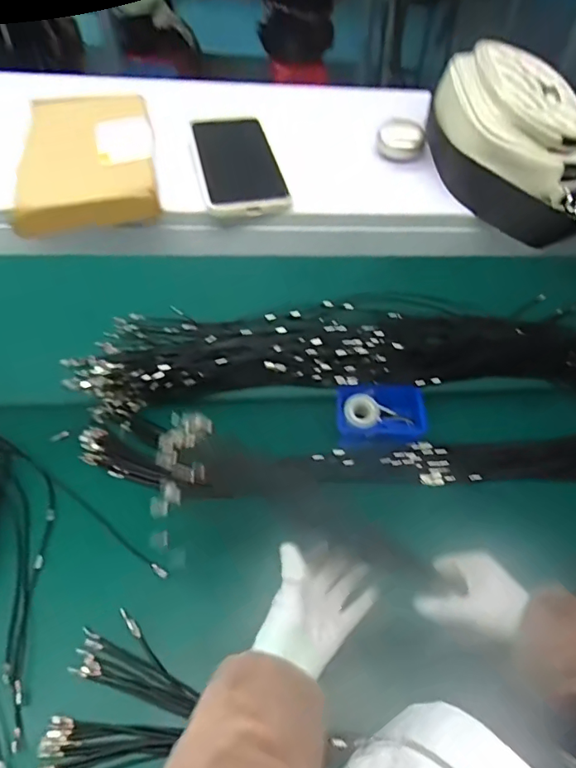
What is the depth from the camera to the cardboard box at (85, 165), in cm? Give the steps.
Edges: (11, 208), (160, 207)
True size across the view ~ 13.9 cm
Size in the image = sqrt((160 - 11)**2 + (208 - 207)**2) = 149 px
Focal length ~ 480 px
Depth = focal length * true size / size in the image = 480 * 13.9 / 149 = 44.8 cm
